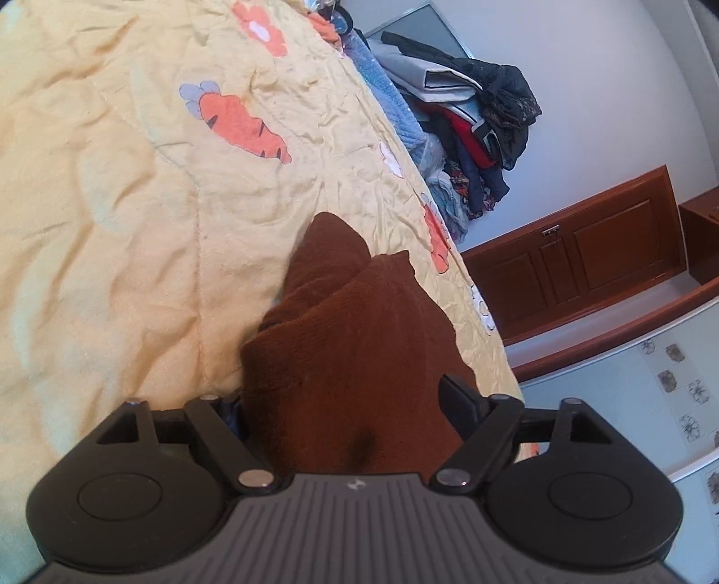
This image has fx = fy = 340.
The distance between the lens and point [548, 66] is 1579 mm.
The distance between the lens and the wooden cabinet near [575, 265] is 2146 mm.
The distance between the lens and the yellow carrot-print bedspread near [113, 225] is 107 mm.
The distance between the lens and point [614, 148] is 1659 mm.
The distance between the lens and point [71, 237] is 90 mm.
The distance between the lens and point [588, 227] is 1984 mm.
